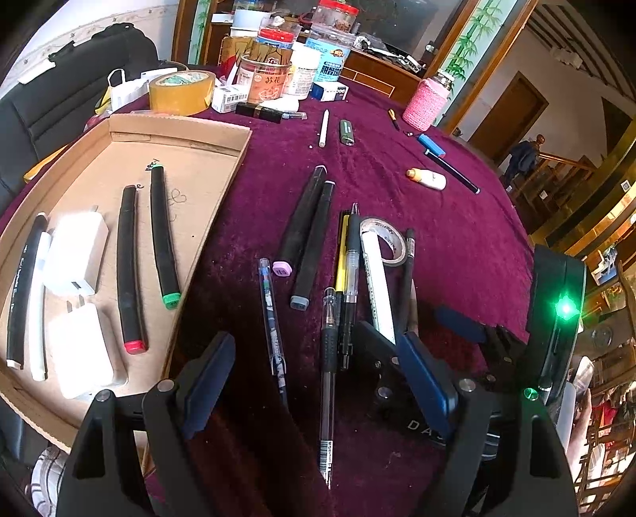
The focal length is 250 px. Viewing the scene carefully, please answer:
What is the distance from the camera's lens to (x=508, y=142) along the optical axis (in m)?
3.202

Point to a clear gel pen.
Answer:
(327, 378)

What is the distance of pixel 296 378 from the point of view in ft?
0.493

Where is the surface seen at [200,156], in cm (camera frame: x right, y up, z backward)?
(-12.8, 12.3, -22.8)

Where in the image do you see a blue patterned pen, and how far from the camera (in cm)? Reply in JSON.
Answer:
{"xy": [272, 318], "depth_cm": 16.4}

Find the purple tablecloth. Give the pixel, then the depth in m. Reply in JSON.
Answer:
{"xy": [437, 238], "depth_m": 0.288}

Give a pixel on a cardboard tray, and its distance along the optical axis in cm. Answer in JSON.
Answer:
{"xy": [179, 135], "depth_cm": 21.6}

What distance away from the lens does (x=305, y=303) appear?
17.2 centimetres

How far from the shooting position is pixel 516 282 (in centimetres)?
32.0

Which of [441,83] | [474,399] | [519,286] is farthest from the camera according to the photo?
[441,83]

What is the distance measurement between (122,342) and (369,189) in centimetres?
29.9

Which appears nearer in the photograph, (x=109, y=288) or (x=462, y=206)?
(x=109, y=288)

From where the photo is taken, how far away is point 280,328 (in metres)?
0.166

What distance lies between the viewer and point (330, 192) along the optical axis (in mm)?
241

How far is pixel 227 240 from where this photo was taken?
19.1 cm

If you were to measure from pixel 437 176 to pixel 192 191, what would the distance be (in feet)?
1.139

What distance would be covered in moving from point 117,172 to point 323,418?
297 mm

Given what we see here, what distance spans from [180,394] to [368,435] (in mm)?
138

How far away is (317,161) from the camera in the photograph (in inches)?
11.40

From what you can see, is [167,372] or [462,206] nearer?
[167,372]

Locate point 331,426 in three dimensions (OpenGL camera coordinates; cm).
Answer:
(0.9, -9.9, -12.9)
